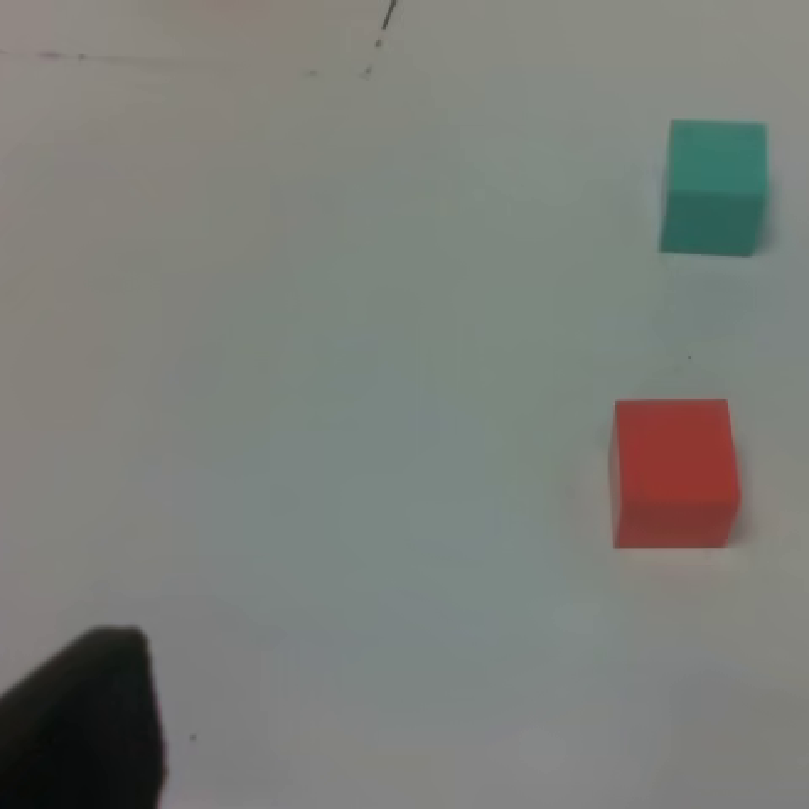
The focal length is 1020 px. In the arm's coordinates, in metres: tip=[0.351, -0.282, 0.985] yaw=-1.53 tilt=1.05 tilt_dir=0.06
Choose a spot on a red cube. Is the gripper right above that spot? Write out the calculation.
Red cube: pixel (673, 471)
Spot straight below the gripper: below the picture
Gap right in the picture ≈ 0.063 m
Gap up in the picture ≈ 0.148 m
Picture right, in the arm's axes = (cos(yaw), sin(yaw)) = (cos(-1.53), sin(-1.53)) = (0.041, -0.999)
Picture up, in the arm's axes = (-sin(yaw), cos(yaw)) = (0.999, 0.041)
Move = gap right × picture right + gap up × picture up = 0.063 × (0.041, -0.999) + 0.148 × (0.999, 0.041) = (0.150, -0.057) m
Goal = tip + move = (0.351, -0.282) + (0.150, -0.057) = (0.501, -0.339) m
Distance to move = √(0.150² + (-0.057)²) = 0.160 m
Lined up (within 0.02 m)? 0.160 ≥ 0.02, so no
